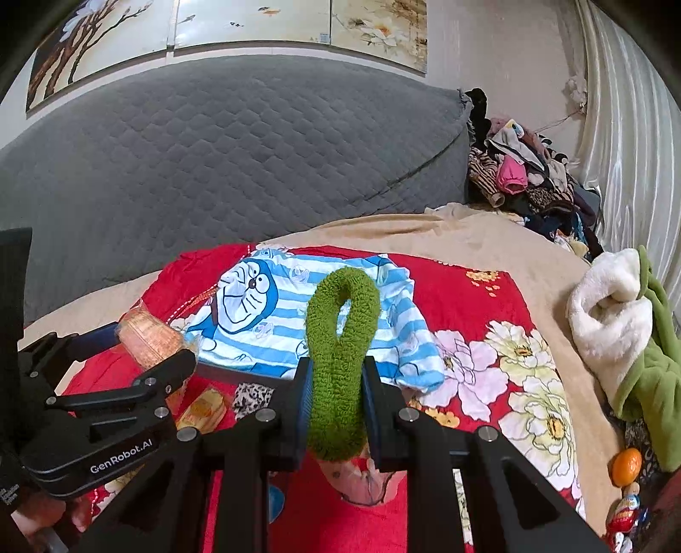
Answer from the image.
Please report the distance between the lens and the surface at (x=181, y=353).
a: 56.5 cm
b: 28.3 cm
c: 14.2 cm
d: 112.8 cm
c
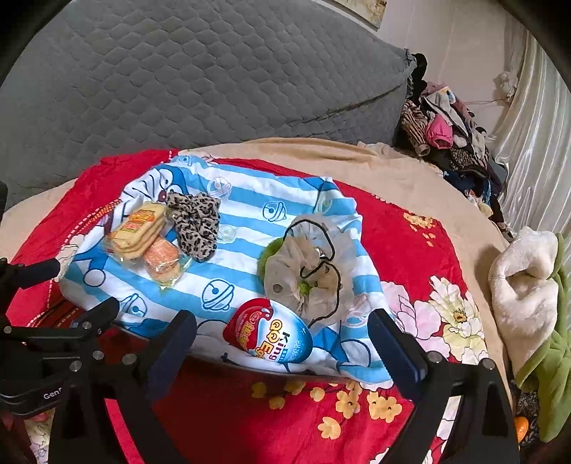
Please report the distance between the lens and the surface at (x=227, y=206).
a: 30.8 cm
b: 15.2 cm
a
